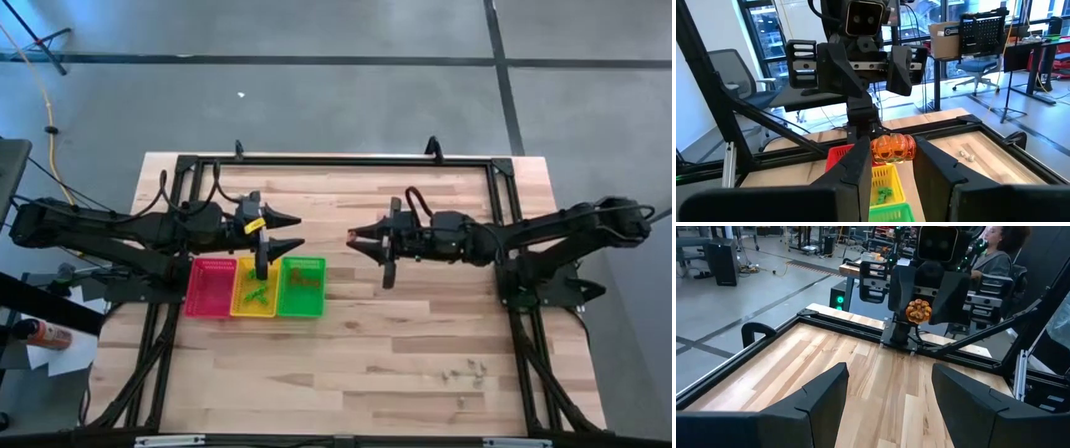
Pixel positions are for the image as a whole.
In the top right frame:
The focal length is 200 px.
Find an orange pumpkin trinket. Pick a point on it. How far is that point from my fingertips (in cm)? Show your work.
Where the fingertips would meet: at (896, 144), depth: about 10.9 cm
Orange pumpkin trinket: at (893, 148), depth: about 9.6 cm
Ahead = object depth - fingertip depth = 9.6 - 10.9 = -1.3 cm
Right of the fingertips: about -0.3 cm
Down from the fingertips: about -0.1 cm
Total distance = sqrt(ahead^2 + right^2 + down^2) = sqrt((-1.3)^2 + (-0.3)^2 + (-0.1)^2) = 1.3 cm
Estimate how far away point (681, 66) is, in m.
2.522
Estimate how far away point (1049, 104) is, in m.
2.583
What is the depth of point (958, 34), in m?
2.083
